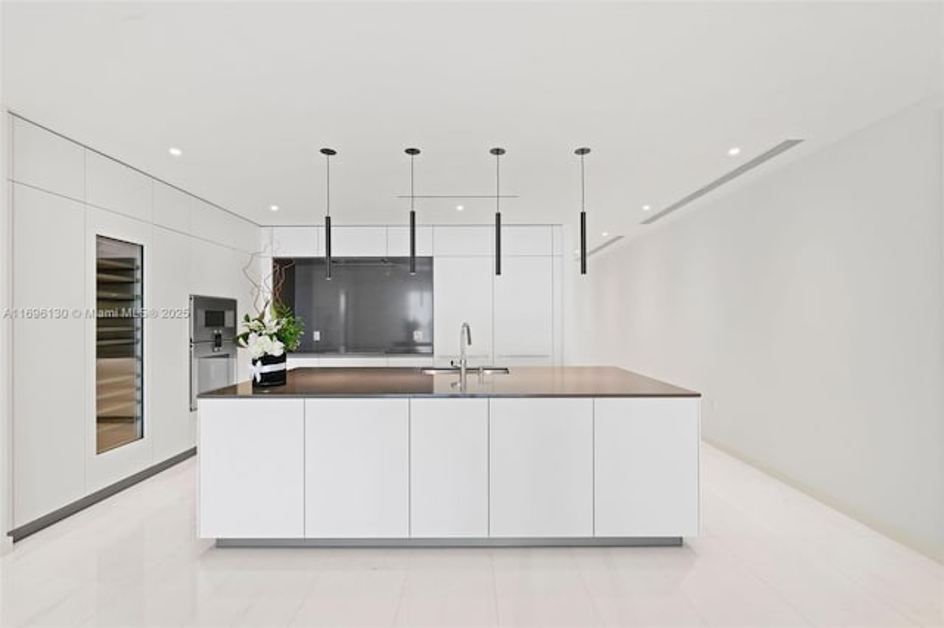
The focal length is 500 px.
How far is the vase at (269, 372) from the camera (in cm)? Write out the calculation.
Opposite edges: (251, 371), (287, 371)
Actual size ≈ 21.1 cm
Apparent size = 287 - 251 = 36 px
Distance = focal length * actual size / apparent size = 500 * 21.1 / 36 = 293.1 cm
